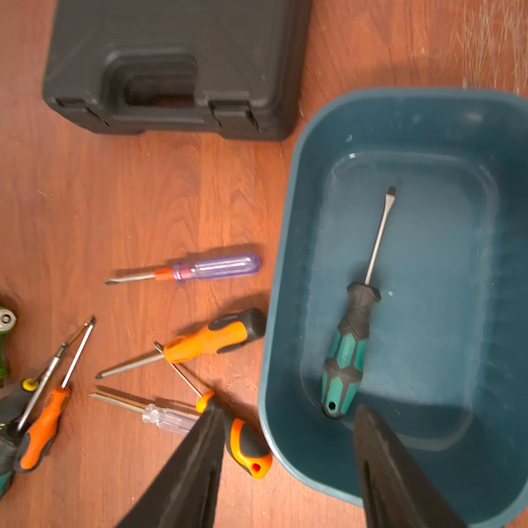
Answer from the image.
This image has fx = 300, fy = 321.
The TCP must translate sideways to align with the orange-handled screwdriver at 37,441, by 260 mm left.
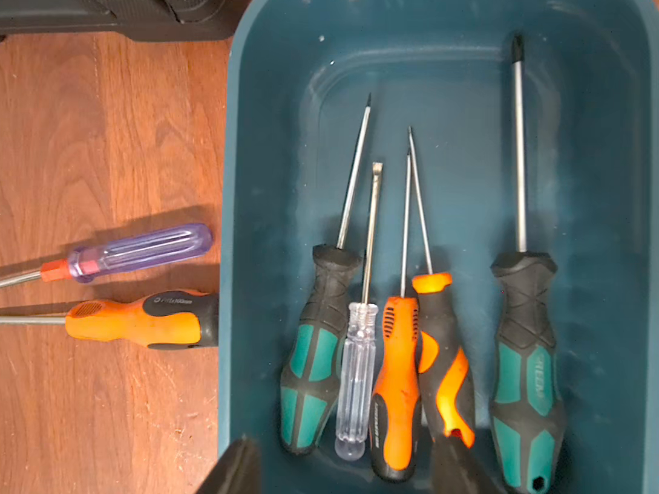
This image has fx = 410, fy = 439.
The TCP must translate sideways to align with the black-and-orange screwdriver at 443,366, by 41 mm right.
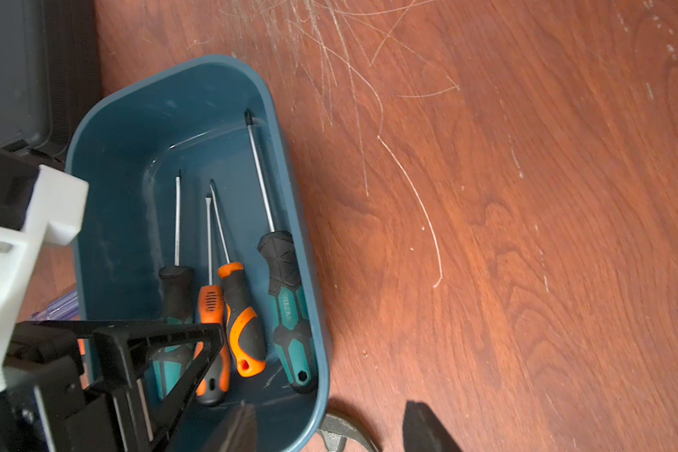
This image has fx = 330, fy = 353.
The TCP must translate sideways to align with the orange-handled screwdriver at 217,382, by 90 mm left.
